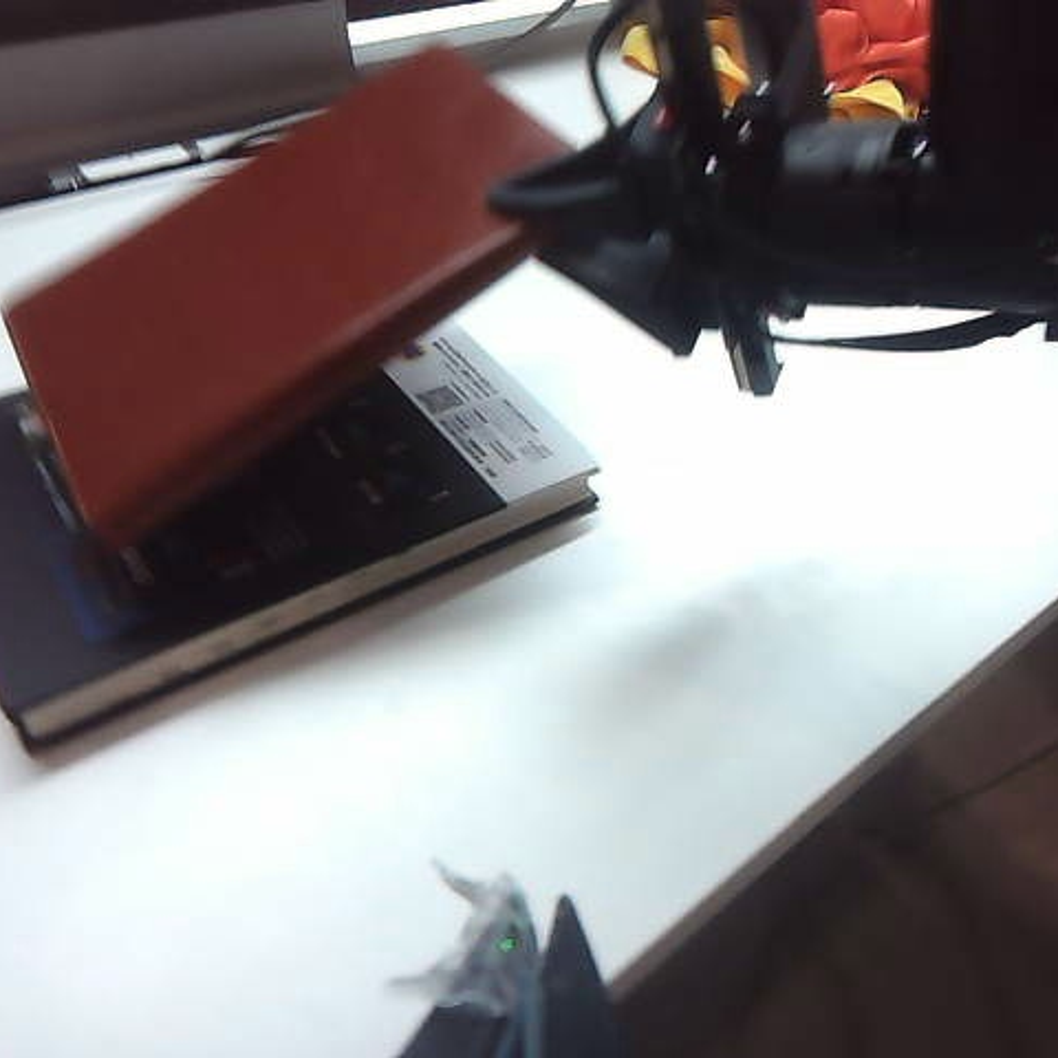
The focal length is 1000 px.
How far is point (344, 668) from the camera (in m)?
0.38
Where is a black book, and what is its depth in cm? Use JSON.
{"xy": [439, 461], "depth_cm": 43.7}
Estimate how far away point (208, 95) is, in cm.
71.5
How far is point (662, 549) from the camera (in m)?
0.45
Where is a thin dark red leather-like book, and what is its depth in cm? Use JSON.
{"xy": [199, 340], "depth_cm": 37.5}
